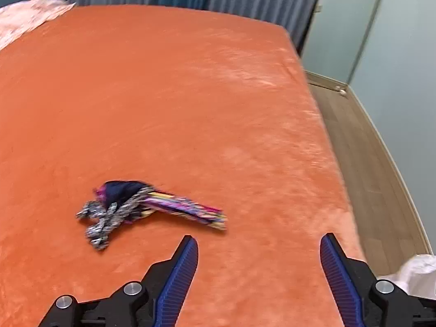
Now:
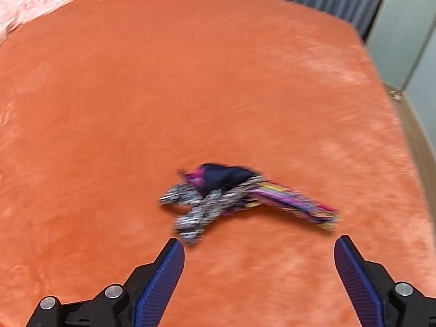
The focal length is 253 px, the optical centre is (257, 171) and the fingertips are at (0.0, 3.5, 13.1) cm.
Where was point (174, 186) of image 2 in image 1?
[87, 203]
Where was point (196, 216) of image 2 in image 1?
[99, 226]
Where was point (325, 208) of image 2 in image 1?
[211, 209]
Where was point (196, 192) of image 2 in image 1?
[101, 206]
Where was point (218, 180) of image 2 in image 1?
[116, 194]
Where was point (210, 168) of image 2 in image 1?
[111, 185]
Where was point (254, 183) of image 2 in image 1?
[144, 193]
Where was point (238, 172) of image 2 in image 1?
[132, 186]
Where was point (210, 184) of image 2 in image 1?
[110, 198]
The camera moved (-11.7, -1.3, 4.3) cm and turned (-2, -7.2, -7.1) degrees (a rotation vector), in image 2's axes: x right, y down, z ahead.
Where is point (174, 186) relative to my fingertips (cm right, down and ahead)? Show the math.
In image 1: (87, 203)
Lens distortion: too large to triangulate
Depth by eye ≈ 31.2 cm
Right of the camera ≈ -10.7 cm
Down from the camera ≈ 1.9 cm
From the fingertips = (right, down, depth) - fingertips = (-10.7, 1.9, 31.2) - (0.0, 3.5, 13.1) = (-10.7, -1.6, 18.1) cm
Between the fingers? no
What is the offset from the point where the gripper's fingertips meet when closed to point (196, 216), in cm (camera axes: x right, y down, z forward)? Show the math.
In image 1: (99, 226)
Lens distortion: too large to triangulate
Depth by eye ≈ 28.4 cm
Right of the camera ≈ -7.1 cm
Down from the camera ≈ 5.2 cm
From the fingertips = (right, down, depth) - fingertips = (-7.1, 5.2, 28.4) - (0.0, 3.5, 13.1) = (-7.1, 1.7, 15.3) cm
Between the fingers? no
